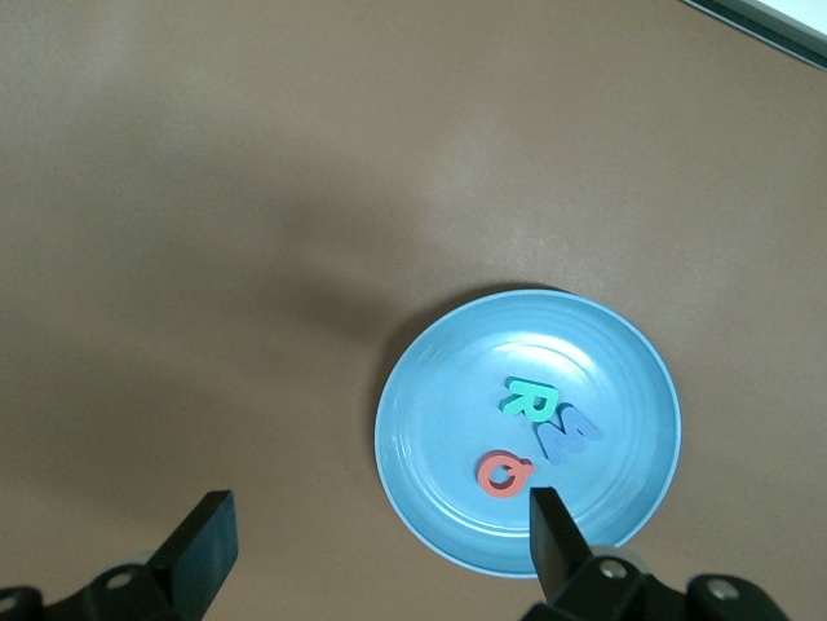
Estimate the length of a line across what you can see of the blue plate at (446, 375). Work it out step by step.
Actual span ≈ 19.5 cm
Edges: (381, 482), (671, 379)
Span in pixels = √((671 − 381)² + (482 − 379)²) = 308 px
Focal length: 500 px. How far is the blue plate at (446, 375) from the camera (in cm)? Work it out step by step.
Distance = focal length × actual span ÷ span in pixels = 500 × 19.5 ÷ 308 = 31.7 cm
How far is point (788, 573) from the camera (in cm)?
35.7
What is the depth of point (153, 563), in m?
0.114
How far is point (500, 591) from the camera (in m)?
0.364
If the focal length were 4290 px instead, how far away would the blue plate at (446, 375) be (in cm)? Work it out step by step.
Distance = focal length × actual span ÷ span in pixels = 4290 × 19.5 ÷ 308 = 271.6 cm
